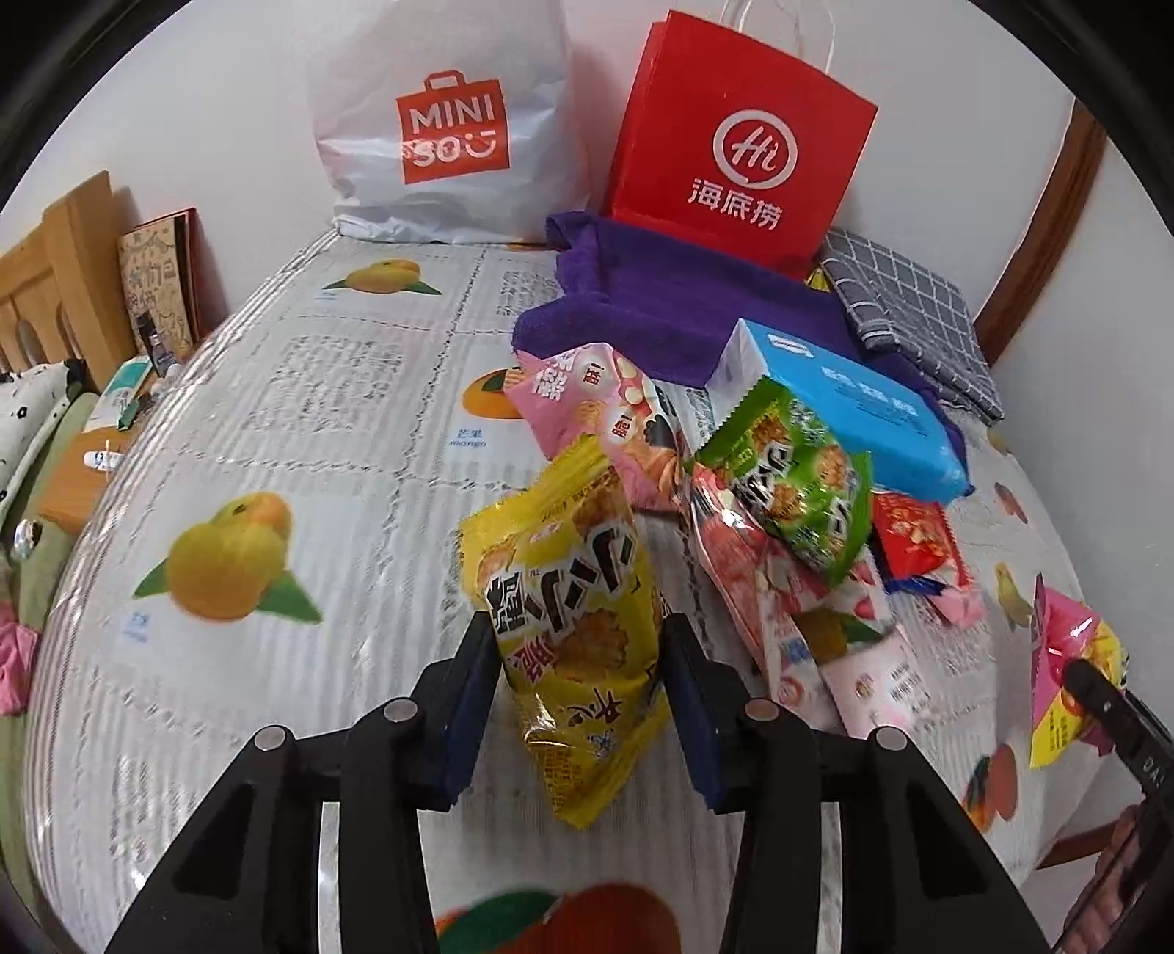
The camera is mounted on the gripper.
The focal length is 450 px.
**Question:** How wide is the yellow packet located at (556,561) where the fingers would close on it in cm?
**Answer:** ~3.7 centimetres

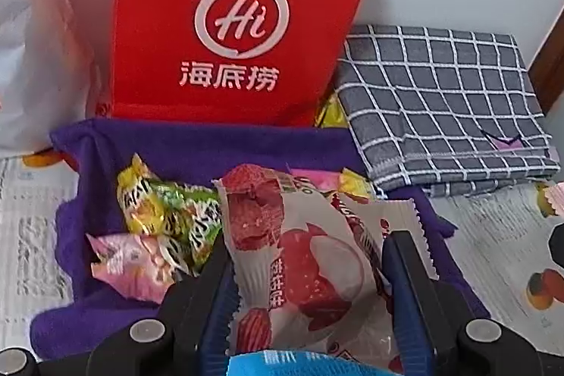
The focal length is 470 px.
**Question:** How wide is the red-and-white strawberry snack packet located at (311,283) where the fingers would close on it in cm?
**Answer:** ~3.3 centimetres

